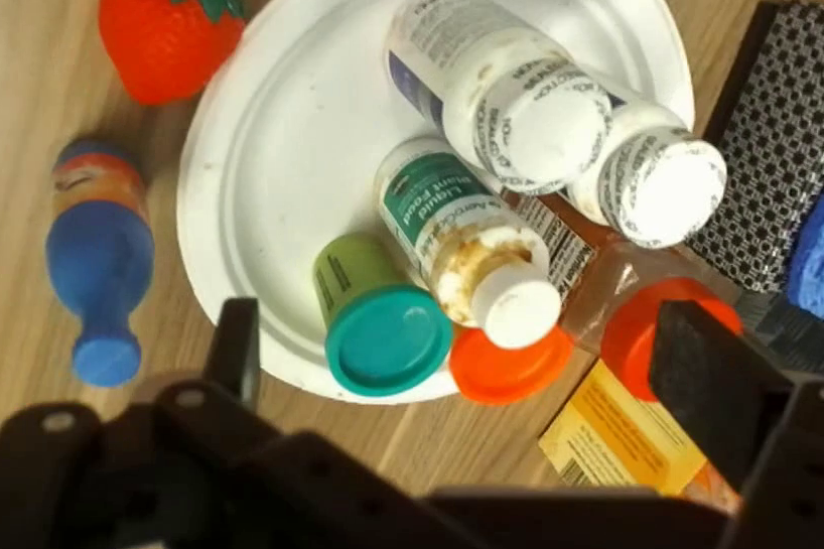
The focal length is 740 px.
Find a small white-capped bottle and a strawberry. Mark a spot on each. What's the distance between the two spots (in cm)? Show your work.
Small white-capped bottle: at (489, 78), depth: about 22.1 cm
Strawberry: at (170, 12), depth: about 21.8 cm
Gap across the image: about 9.6 cm
Depth gap = 22.1 - 21.8 = 0.3 cm
Distance = sqrt(gap across the image^2 + depth gap^2) = sqrt(9.6^2 + 0.3^2) = 9.6 cm
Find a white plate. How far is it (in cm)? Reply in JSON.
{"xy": [300, 123], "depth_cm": 28.8}
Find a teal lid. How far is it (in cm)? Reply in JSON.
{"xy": [390, 331], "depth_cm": 28.7}
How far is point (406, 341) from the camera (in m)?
0.293
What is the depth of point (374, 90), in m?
0.290
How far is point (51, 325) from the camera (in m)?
0.308
